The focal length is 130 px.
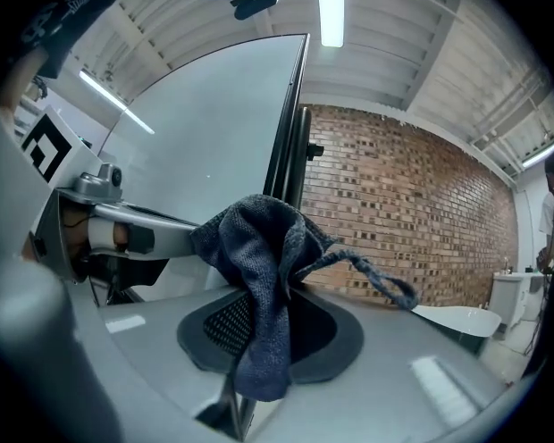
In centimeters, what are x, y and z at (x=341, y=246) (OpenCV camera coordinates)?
(47.1, 18.6, 92.8)

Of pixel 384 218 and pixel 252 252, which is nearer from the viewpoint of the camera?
pixel 252 252

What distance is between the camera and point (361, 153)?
40.21 inches

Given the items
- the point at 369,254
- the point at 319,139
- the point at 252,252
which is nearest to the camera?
the point at 252,252

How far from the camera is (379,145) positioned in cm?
100.7

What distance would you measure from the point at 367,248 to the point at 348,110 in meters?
1.427

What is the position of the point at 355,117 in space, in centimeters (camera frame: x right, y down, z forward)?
(82.4, -108.3, 109.3)

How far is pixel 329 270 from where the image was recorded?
2.995 feet

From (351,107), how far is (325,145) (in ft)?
2.282

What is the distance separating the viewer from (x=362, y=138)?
104.3 cm

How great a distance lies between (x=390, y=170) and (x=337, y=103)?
3.103 ft

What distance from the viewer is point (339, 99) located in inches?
45.37

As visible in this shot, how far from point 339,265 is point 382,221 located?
19.24 inches

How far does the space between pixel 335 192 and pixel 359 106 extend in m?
1.149

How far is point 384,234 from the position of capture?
88.6cm

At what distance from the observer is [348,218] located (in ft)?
3.127

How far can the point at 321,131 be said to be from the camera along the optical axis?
1116mm

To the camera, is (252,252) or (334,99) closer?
(252,252)

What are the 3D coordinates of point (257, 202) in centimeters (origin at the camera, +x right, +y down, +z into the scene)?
(-1.4, -1.4, 9.7)

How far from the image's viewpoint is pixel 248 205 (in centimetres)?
9.6

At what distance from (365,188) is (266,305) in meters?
1.187

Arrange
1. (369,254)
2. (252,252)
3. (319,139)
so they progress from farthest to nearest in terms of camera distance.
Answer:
1. (319,139)
2. (369,254)
3. (252,252)
